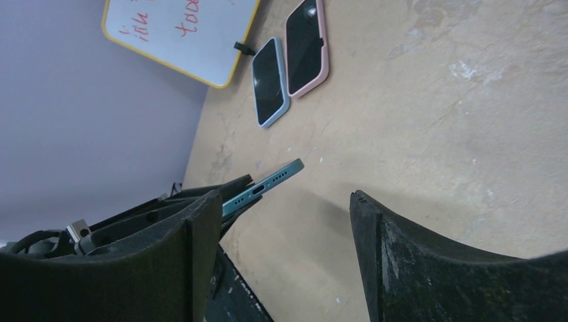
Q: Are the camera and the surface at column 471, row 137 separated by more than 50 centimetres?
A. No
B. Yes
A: A. No
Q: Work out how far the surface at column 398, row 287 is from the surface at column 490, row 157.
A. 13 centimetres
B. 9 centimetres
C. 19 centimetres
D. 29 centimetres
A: C. 19 centimetres
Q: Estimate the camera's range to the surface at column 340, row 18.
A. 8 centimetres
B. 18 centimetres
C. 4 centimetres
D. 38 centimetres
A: D. 38 centimetres
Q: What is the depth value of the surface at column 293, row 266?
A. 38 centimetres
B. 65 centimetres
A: A. 38 centimetres
